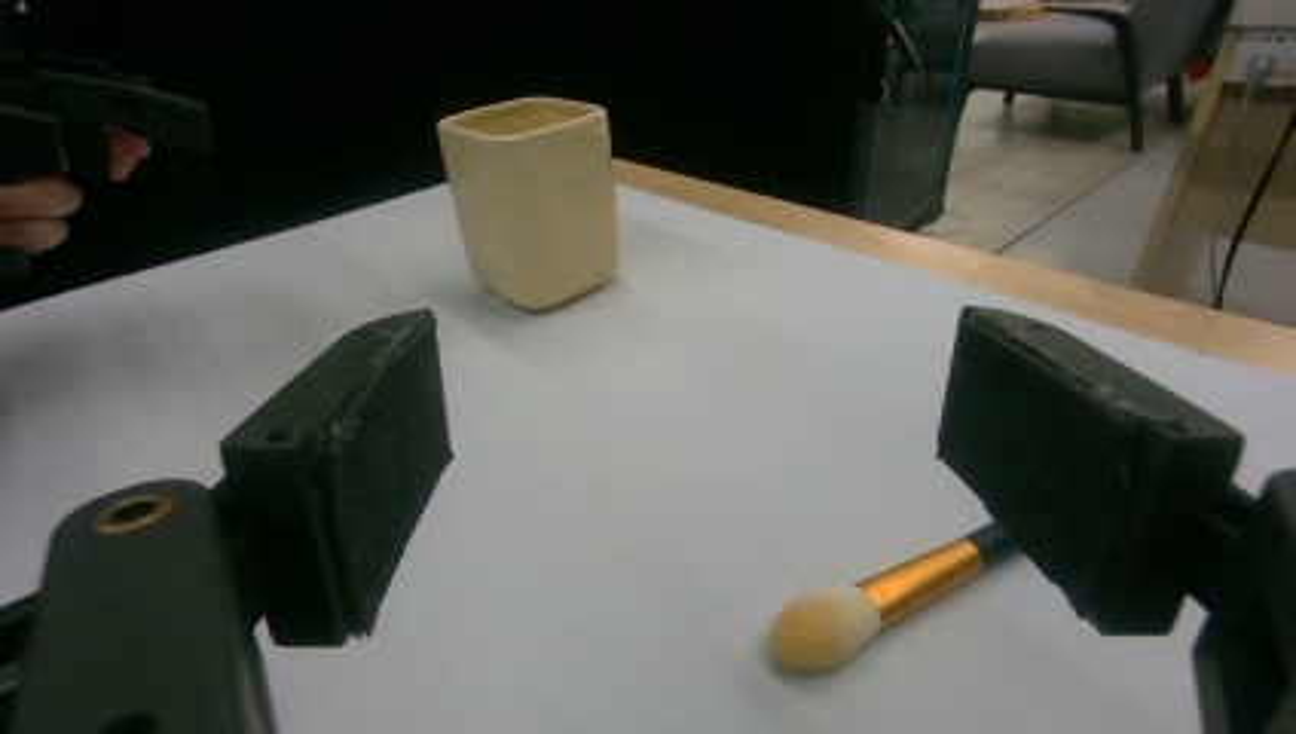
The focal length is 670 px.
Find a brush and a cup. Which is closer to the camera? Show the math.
Brush: pixel (884, 597), depth ≈ 21.5 cm
Cup: pixel (533, 197), depth ≈ 37.5 cm
Depths: 21.5 < 37.5
Closer: brush
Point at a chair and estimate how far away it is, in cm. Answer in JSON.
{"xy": [1101, 47], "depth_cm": 273.5}
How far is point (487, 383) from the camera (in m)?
0.359
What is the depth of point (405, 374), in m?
0.086
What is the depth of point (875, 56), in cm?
154.6
